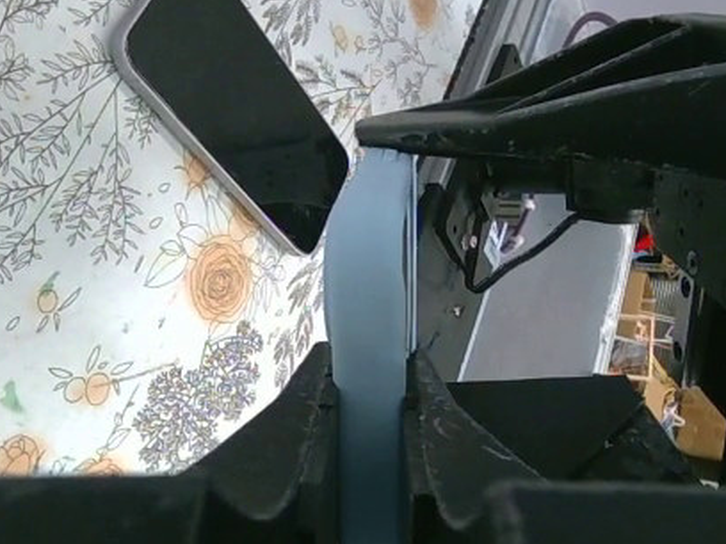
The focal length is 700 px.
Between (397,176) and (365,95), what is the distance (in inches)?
12.28

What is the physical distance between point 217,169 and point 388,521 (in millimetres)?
224

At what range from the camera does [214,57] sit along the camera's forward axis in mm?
301

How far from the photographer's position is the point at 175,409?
308 mm

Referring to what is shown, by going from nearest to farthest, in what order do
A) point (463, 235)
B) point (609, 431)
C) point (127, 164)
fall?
point (609, 431) → point (127, 164) → point (463, 235)

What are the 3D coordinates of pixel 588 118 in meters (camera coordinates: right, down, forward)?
(0.042, -0.029, 0.129)

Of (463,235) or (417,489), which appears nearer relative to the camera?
(417,489)

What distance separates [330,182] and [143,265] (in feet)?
0.401

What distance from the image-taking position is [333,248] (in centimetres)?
11.1

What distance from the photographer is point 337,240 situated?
0.111 meters

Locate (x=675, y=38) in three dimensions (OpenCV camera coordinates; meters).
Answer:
(0.067, -0.050, 0.147)

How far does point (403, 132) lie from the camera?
157 millimetres

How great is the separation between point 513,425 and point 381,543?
0.272 ft

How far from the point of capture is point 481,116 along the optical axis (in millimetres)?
149

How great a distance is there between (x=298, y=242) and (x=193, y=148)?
79mm

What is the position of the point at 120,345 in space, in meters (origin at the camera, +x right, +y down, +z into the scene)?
(-0.098, 0.030, 0.281)

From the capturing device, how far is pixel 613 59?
15.2 centimetres

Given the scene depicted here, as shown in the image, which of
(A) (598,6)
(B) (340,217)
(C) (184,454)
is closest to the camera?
(B) (340,217)

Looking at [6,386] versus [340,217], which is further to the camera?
[6,386]

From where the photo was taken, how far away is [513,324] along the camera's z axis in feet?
2.128

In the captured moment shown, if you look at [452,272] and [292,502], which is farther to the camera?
[452,272]

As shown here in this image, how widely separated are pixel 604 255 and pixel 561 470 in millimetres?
797

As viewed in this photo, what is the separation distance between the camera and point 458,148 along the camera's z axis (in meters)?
0.150
